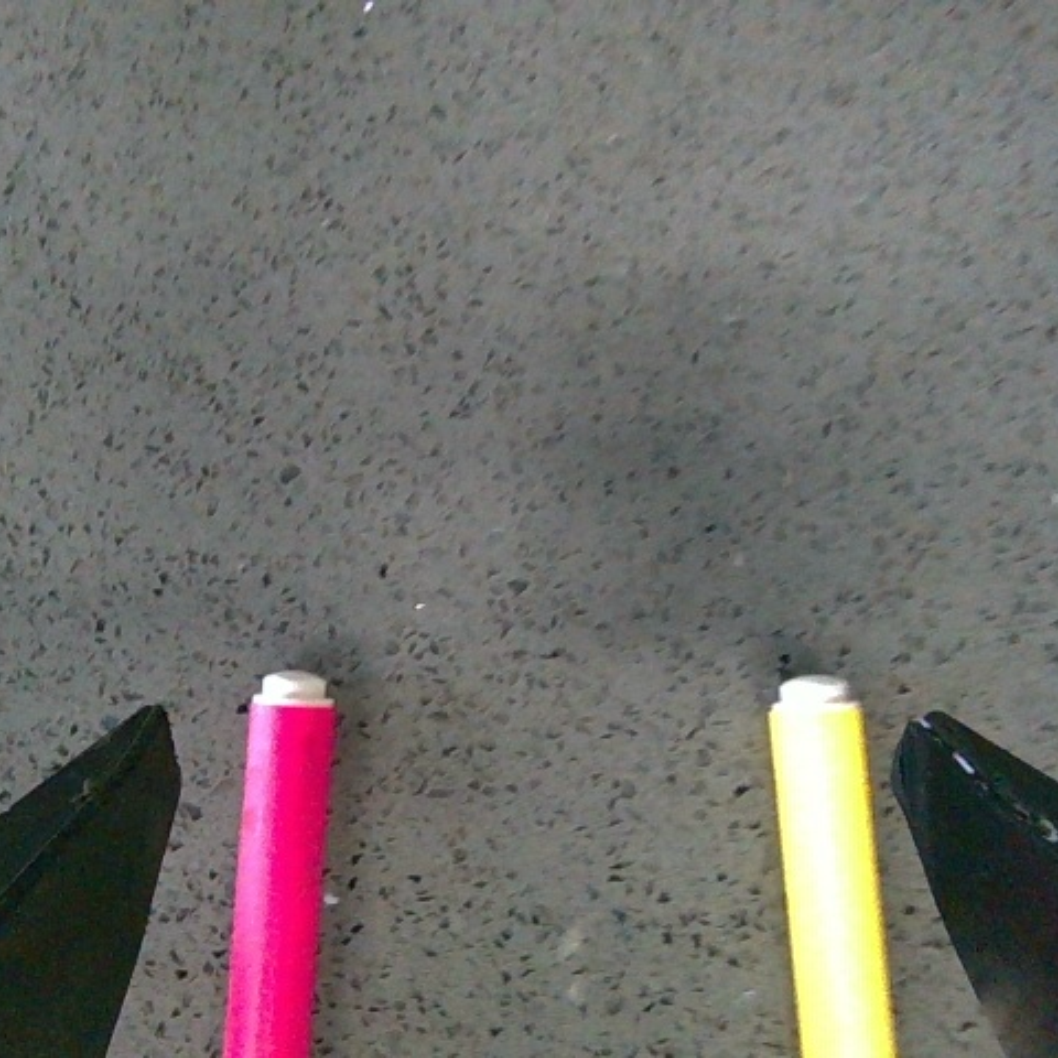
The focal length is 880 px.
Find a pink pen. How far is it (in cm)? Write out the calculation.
Pixel: (294, 710)
Edges: (239, 863), (320, 869)
Apparent span = √((320 - 239)² + (869 - 863)²) = 81 px
True span ≈ 1.4 cm
Distance = focal length · true span / apparent span = 880 · 1.4 / 81 = 15.2 cm
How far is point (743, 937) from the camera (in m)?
0.16
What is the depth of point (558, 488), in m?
0.17
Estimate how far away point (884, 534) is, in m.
0.17
